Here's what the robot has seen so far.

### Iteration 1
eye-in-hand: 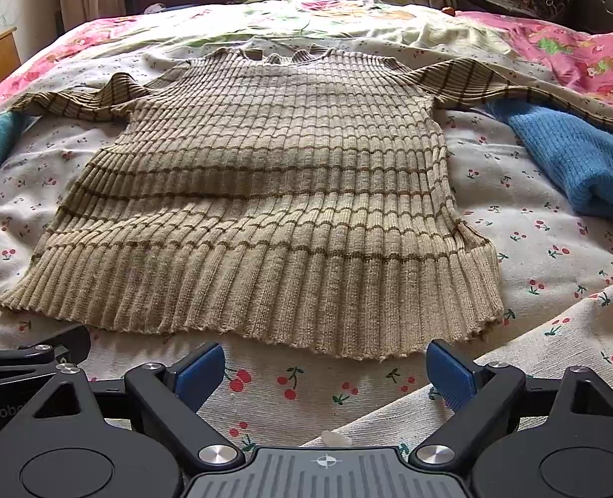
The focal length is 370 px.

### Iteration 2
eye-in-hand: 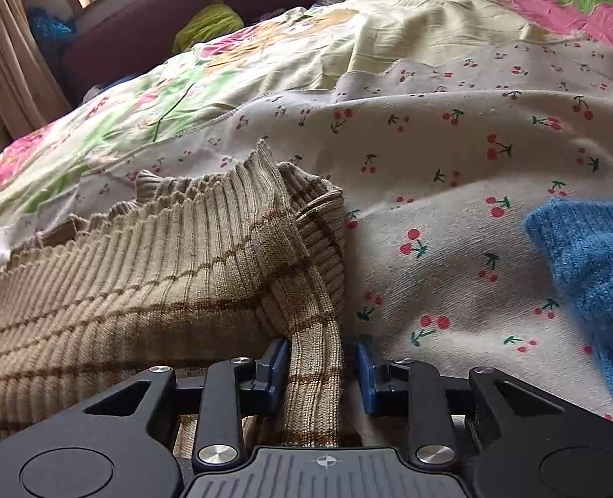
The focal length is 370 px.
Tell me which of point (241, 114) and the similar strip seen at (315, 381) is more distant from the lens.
point (241, 114)

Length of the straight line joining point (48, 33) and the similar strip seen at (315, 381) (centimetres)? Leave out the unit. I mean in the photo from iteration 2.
237.2

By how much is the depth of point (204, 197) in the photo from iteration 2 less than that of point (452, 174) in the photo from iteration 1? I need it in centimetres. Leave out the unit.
10.8

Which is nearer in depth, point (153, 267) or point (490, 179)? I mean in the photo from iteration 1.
point (153, 267)

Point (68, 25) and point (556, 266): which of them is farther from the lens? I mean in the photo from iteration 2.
point (68, 25)

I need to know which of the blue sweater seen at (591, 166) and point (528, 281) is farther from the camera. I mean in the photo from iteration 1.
blue sweater seen at (591, 166)

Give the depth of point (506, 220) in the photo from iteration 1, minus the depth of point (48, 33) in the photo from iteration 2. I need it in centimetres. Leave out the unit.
-120.5

